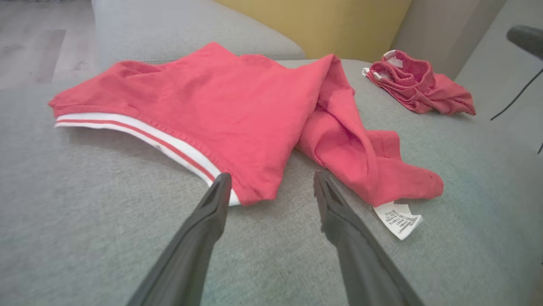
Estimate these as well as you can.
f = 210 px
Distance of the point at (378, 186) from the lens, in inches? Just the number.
6.2
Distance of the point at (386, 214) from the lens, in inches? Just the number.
6.3
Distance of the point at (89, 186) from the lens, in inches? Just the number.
5.2
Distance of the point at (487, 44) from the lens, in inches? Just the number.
27.3
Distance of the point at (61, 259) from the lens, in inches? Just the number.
4.0
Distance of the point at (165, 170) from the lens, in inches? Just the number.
6.0
